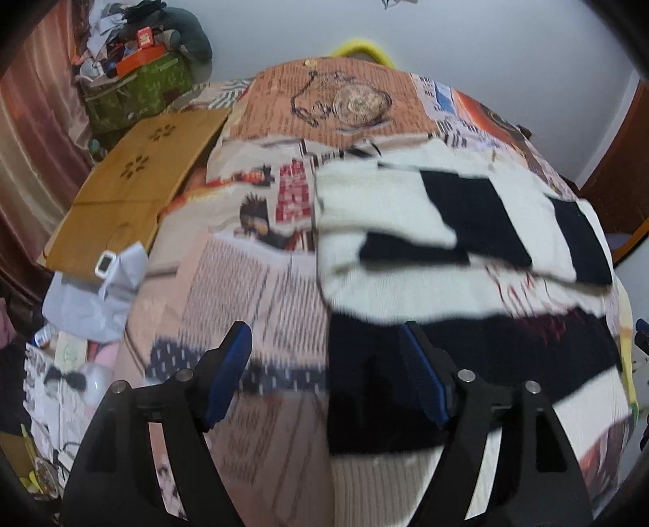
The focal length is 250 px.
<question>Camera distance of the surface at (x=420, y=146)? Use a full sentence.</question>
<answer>Looking through the camera, the surface at (x=420, y=146) is about 324 millimeters away.</answer>
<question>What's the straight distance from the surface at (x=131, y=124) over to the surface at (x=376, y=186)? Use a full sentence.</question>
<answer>The 3D distance between the surface at (x=131, y=124) and the surface at (x=376, y=186) comes to 1432 millimeters.</answer>
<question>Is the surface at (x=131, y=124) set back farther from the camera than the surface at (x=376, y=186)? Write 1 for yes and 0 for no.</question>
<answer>1</answer>
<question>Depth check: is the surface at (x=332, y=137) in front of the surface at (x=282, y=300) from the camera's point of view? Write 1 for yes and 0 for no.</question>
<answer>0</answer>
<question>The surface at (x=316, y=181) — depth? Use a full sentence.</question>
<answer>The range from the camera to the surface at (x=316, y=181) is 241 millimeters.</answer>
